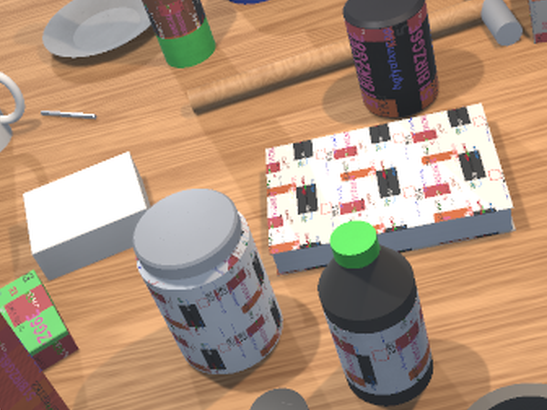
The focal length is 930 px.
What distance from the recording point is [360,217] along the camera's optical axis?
2.525ft

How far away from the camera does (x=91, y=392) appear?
74.2 cm

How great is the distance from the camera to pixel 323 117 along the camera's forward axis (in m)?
0.918

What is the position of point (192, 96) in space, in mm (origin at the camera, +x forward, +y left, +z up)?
(958, 83, 111)

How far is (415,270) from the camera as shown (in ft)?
2.460

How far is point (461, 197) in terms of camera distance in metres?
0.757

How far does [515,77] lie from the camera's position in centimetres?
89.0

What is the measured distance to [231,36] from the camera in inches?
41.91

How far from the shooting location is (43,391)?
25.87 inches

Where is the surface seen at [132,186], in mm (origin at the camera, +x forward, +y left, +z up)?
(855, 130, 17)
